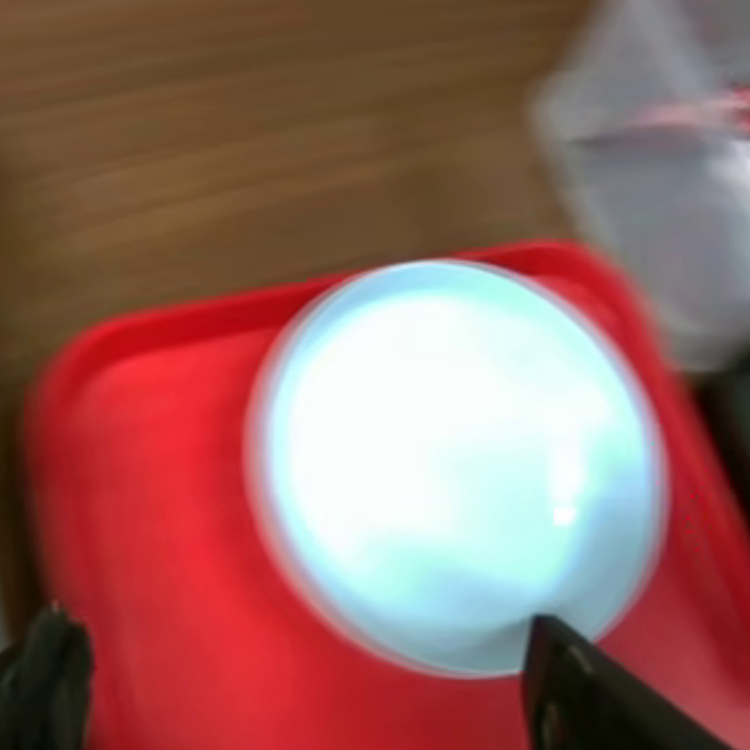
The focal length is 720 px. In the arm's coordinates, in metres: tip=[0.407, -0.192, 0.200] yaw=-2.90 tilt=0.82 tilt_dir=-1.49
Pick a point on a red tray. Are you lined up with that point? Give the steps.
Red tray: pixel (250, 706)
Going straight down, the gripper lands at: (213, 654)
Offset right in the picture ≈ 0.016 m
Offset up in the picture ≈ -0.019 m
Picture right, in the arm's axes = (cos(yaw), sin(yaw)) = (cos(-2.90), sin(-2.90)) = (-0.971, -0.239)
Picture up, in the arm's axes = (-sin(yaw), cos(yaw)) = (0.239, -0.971)
Move = offset right × picture right + offset up × picture up = 0.016 × (-0.971, -0.239) + (-0.019) × (0.239, -0.971) = (-0.020, 0.015) m
Target = tip + move = (0.407, -0.192) + (-0.020, 0.015) = (0.387, -0.177) m
Distance to move = √((-0.020)² + 0.015²) = 0.025 m
Lined up (within 0.02 m)? 0.025 ≥ 0.02, so no
